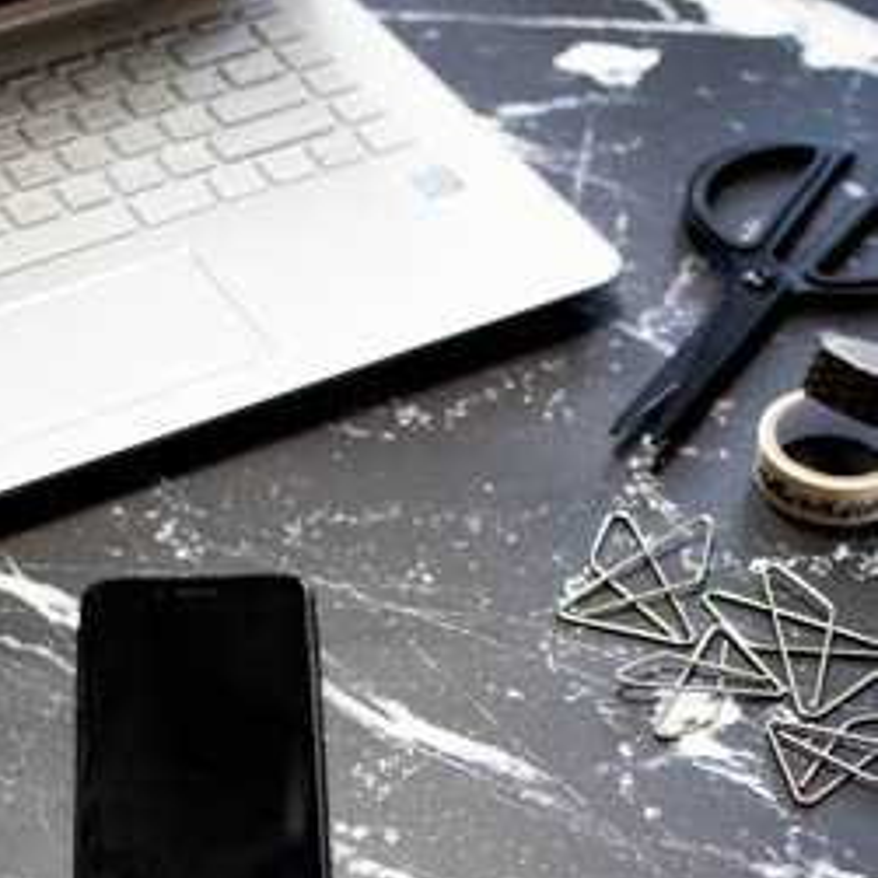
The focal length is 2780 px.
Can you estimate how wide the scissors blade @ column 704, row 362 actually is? Approximately 1.8 cm
